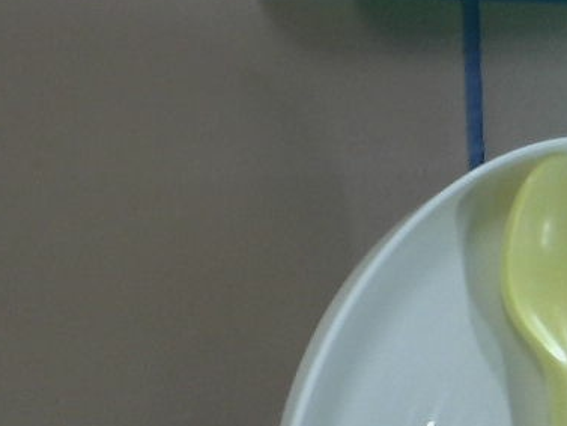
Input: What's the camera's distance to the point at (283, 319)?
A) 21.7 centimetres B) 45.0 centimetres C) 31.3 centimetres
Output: C)
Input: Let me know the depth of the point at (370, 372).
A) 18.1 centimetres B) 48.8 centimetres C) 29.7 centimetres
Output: A)
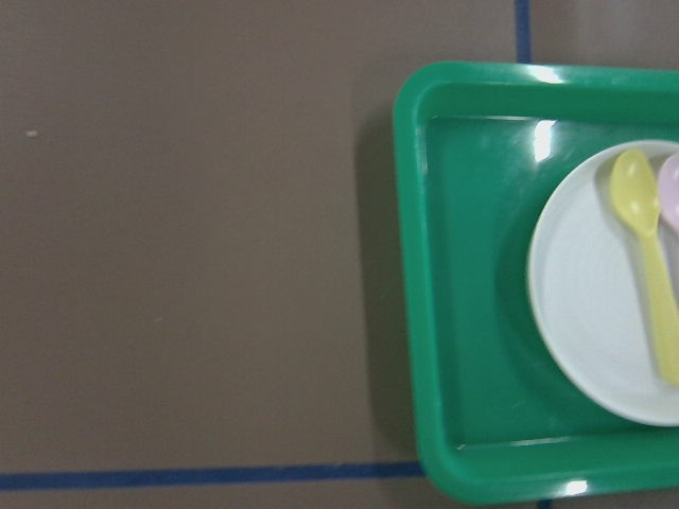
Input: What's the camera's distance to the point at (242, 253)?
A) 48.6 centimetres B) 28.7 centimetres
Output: B)
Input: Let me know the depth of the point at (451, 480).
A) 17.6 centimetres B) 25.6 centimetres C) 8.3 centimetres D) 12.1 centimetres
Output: B)
